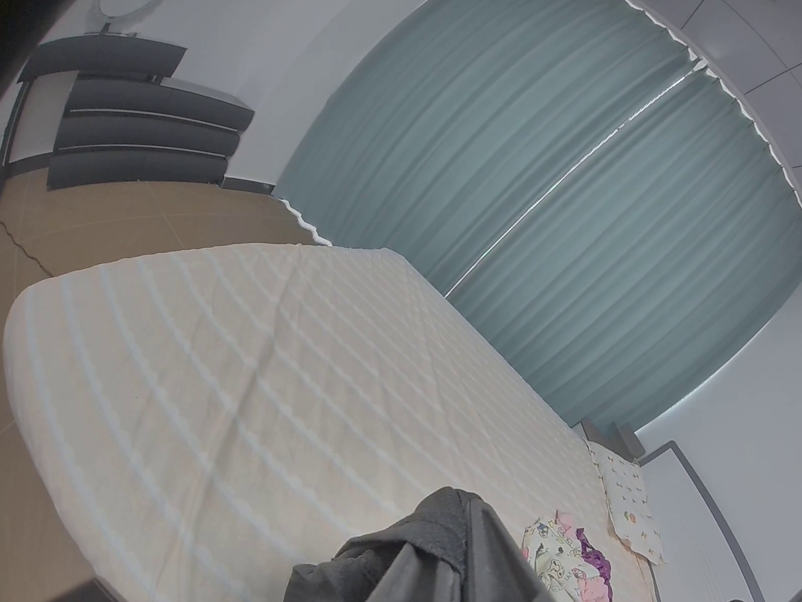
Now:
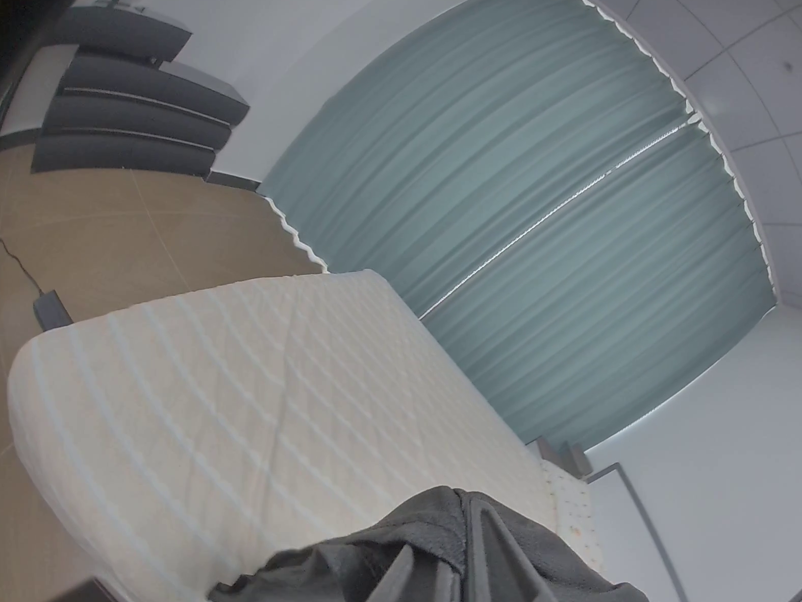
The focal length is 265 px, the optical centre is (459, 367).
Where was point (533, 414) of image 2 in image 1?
[574, 394]
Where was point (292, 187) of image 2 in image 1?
[306, 186]
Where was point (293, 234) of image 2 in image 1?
[311, 230]
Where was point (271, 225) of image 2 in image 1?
[289, 223]
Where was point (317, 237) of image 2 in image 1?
[335, 231]
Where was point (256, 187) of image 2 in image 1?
[271, 190]
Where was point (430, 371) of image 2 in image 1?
[455, 342]
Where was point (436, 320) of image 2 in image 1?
[462, 298]
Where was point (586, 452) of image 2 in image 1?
[637, 432]
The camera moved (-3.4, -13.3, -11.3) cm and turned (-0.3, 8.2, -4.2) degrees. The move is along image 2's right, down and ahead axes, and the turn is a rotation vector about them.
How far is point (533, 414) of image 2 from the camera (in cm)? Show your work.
Match in image 1: (574, 394)
Lens distortion: small
Without the rotation = (574, 394) rotated by (0.3, -8.2, 4.2) degrees = (529, 398)
Disparity in y = 398 - 414 = -16 px
Pixels from centre = 398 - 367 = 31 px
Depth = (focal length * move down - pixels from centre * move ahead) / disparity = (265 * (-13.3) - 31 * (-11.3)) / (-16) = (-3524.5 - (-350.3)) / (-16) = -3174.2 / (-16) = 198.4 cm
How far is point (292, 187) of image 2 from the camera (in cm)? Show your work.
Match in image 1: (306, 186)
Lens distortion: too large to triangulate
Estimated depth: about 150.9 cm
